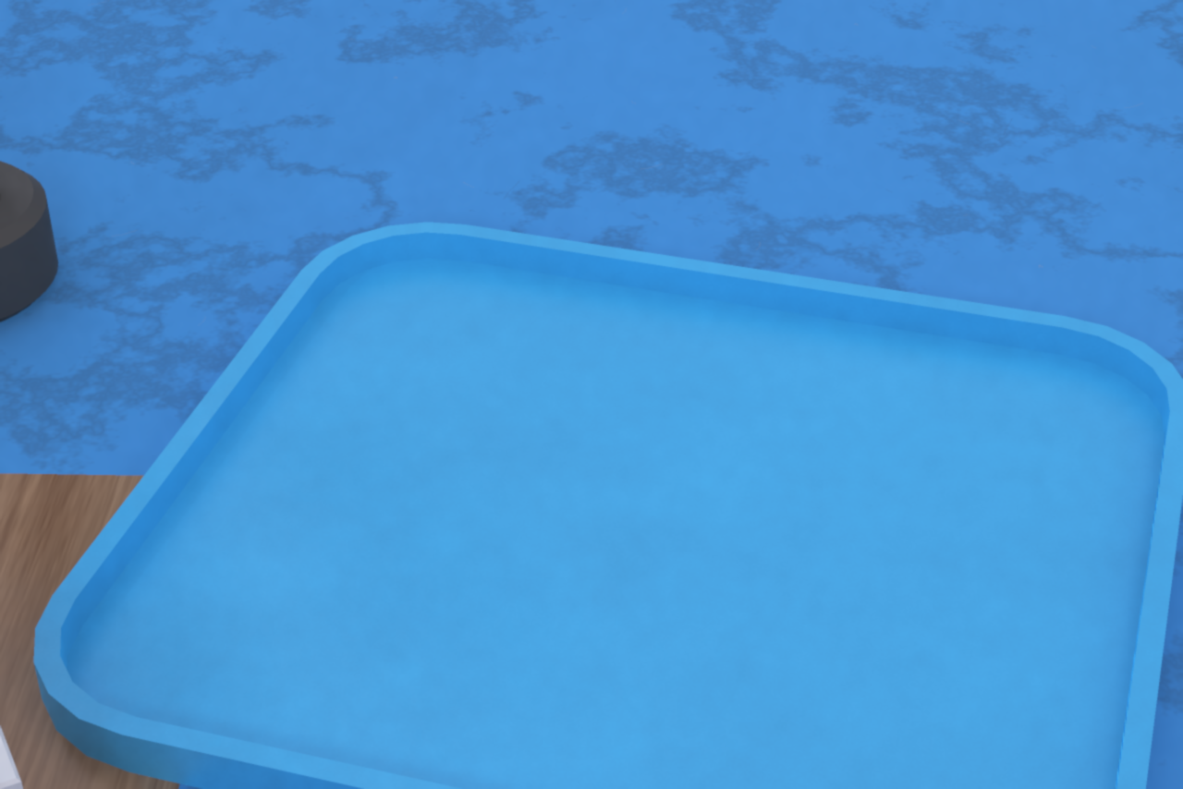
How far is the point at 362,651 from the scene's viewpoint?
2.000 ft

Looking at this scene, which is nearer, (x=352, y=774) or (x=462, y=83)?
(x=352, y=774)

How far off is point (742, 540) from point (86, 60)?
0.423 meters

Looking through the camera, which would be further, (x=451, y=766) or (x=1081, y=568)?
(x=1081, y=568)

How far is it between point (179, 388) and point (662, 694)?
0.221 metres

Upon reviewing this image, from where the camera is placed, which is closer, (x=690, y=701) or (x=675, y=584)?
(x=690, y=701)

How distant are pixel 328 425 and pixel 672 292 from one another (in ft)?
0.455

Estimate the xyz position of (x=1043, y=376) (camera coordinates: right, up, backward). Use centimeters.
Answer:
(15.2, 0.6, -71.7)

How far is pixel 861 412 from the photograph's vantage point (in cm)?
70.1

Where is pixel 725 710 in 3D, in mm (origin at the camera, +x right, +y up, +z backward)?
(37, -88, -589)

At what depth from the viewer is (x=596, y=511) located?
2.167ft

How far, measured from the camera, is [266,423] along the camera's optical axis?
0.699 m

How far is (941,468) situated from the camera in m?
0.676

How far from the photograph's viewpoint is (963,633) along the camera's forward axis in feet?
2.014

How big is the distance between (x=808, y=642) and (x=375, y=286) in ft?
0.772

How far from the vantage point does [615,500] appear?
66.5 cm

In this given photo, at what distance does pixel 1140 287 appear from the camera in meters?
0.767
